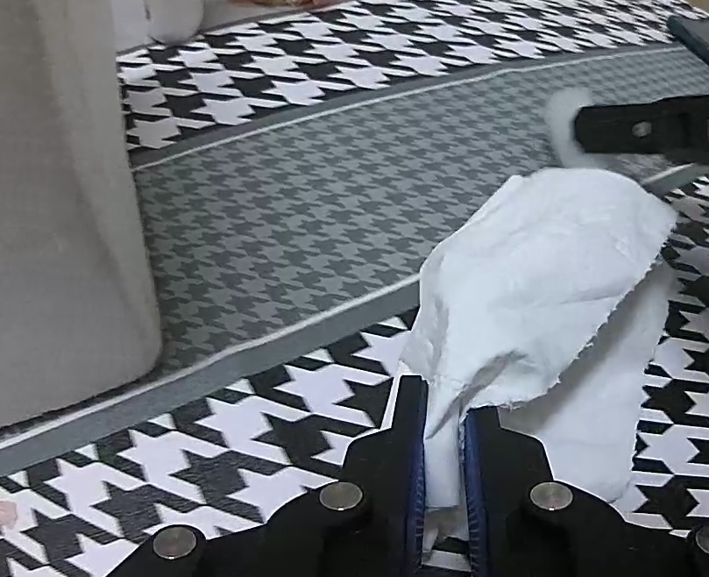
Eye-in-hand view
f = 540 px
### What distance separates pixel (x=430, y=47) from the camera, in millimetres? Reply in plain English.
The z-distance from the camera to pixel (x=430, y=47) is 282 millimetres.

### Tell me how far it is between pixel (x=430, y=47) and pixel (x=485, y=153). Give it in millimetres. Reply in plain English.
Going straight from pixel (x=430, y=47) to pixel (x=485, y=153) covers 106 millimetres.

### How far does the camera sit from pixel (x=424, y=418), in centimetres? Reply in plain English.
Relative to the camera, pixel (x=424, y=418) sits at a depth of 9.9 centimetres.

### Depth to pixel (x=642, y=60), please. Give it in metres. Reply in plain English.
Seen from the camera, pixel (x=642, y=60) lies at a depth of 0.294 metres.

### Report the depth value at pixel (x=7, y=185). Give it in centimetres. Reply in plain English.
Pixel (x=7, y=185) has a depth from the camera of 8.6 centimetres.

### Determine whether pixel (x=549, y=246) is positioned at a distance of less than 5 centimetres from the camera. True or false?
False

